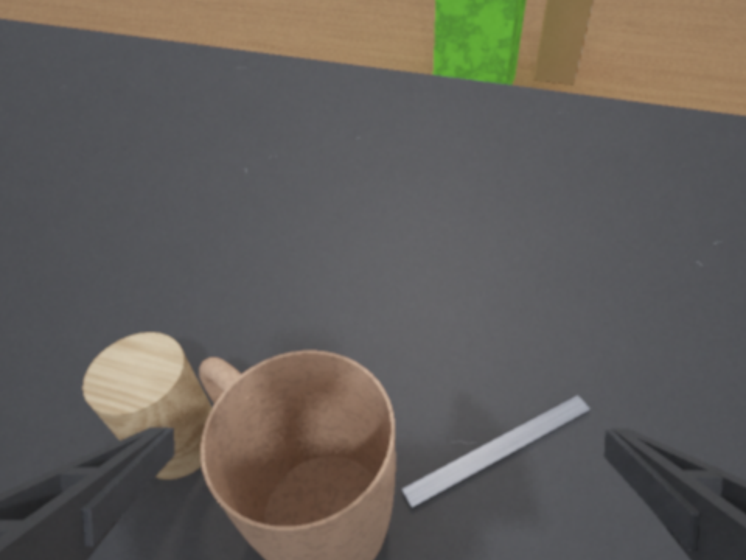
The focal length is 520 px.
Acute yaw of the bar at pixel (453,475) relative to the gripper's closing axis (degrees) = 28
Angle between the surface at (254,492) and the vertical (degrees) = 6
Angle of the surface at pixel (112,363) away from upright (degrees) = 90
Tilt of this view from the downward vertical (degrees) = 44
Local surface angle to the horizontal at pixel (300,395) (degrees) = 88
